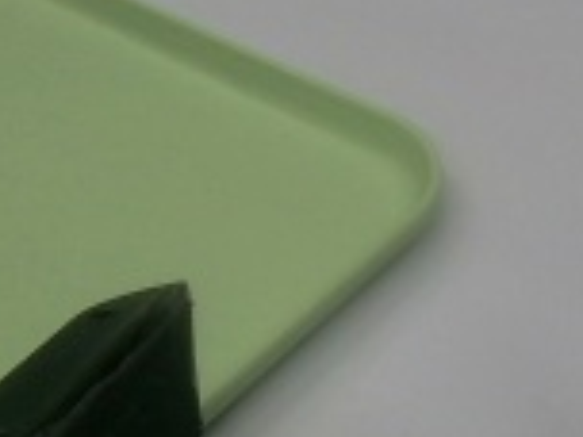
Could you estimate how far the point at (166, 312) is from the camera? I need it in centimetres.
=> 8.8
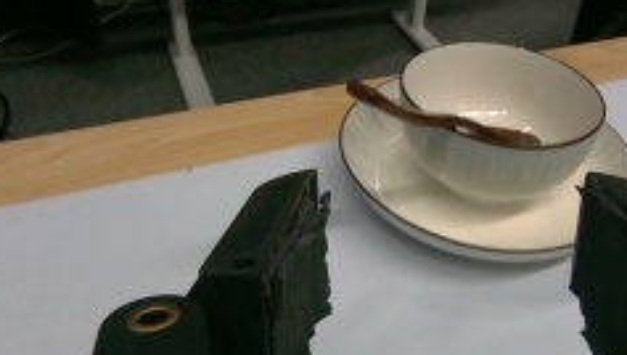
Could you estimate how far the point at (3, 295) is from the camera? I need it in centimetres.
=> 29.8
